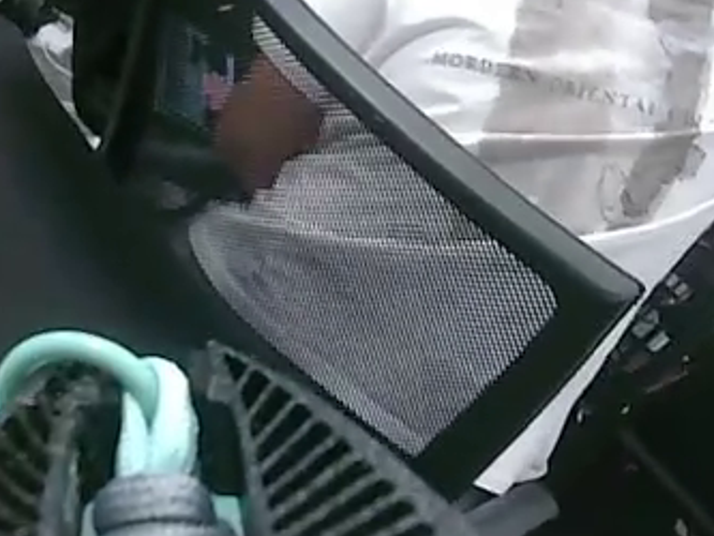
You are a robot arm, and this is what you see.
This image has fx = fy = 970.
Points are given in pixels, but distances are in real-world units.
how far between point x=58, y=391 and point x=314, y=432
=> 0.033 m
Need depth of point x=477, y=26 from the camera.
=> 0.738 m
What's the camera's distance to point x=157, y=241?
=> 0.661 m
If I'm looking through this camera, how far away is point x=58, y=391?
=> 0.118 m
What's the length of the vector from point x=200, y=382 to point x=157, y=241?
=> 0.552 m
